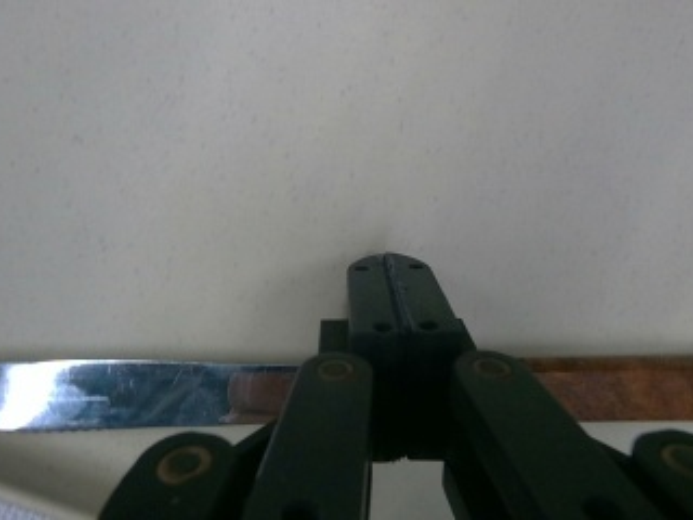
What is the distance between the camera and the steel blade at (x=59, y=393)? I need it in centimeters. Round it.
12 cm
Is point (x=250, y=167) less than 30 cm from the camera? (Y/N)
Y
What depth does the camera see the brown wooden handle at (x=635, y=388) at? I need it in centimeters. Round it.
12 cm
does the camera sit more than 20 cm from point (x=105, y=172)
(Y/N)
N
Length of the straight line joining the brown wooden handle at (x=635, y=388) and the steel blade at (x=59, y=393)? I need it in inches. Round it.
6 in
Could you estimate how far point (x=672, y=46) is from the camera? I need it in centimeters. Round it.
13 cm
